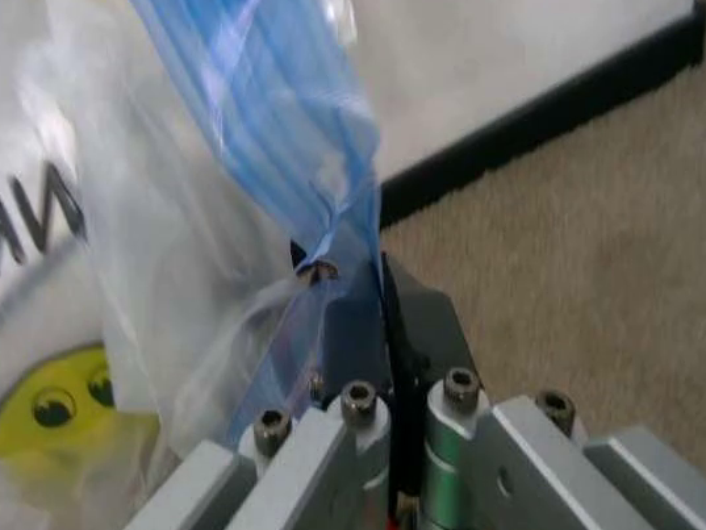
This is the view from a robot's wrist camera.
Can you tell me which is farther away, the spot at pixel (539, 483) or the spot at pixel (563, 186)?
The spot at pixel (563, 186)
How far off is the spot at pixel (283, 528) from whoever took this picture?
About 0.060 meters
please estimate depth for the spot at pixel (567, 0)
About 0.441 meters
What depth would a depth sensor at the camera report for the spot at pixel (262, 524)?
About 0.060 meters
